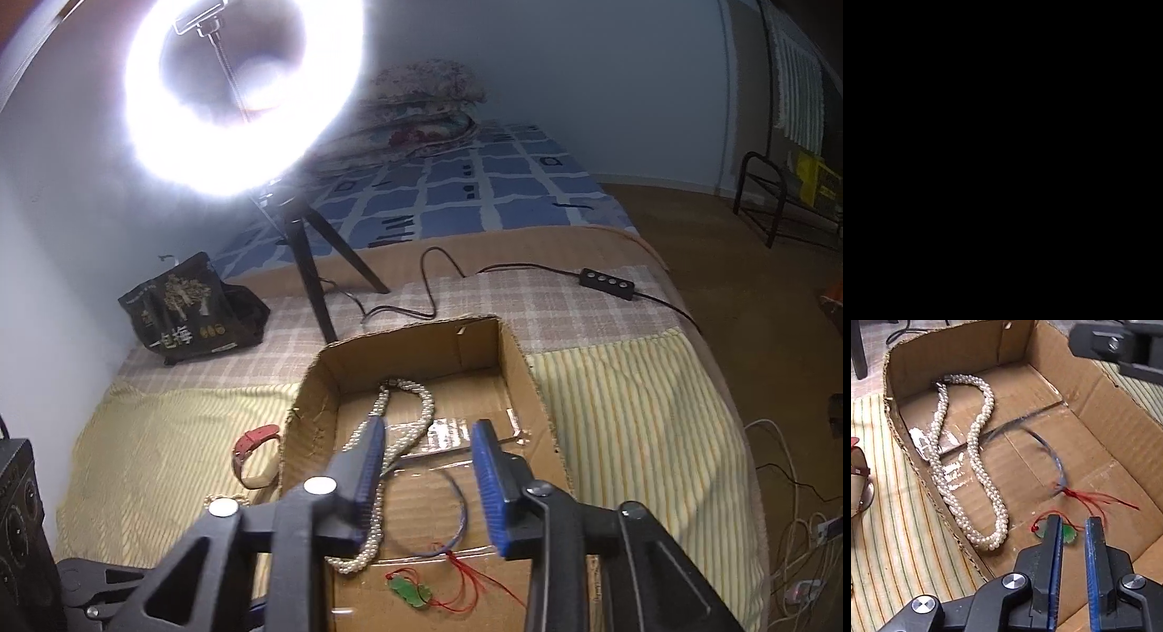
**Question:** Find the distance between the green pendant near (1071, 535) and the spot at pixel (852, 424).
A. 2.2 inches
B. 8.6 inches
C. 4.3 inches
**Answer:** B.

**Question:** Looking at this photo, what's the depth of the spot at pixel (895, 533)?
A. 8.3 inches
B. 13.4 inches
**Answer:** A.

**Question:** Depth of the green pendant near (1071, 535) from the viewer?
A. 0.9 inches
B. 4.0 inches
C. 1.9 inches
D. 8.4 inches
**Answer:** D.

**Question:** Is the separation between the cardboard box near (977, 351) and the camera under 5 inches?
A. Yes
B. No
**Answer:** B.

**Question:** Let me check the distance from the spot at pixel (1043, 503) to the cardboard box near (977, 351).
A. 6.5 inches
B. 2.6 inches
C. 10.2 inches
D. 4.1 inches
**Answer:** A.

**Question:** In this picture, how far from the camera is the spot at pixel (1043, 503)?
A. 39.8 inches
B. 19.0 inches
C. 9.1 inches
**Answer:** C.

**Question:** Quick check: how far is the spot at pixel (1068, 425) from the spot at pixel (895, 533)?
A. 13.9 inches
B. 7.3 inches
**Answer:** B.

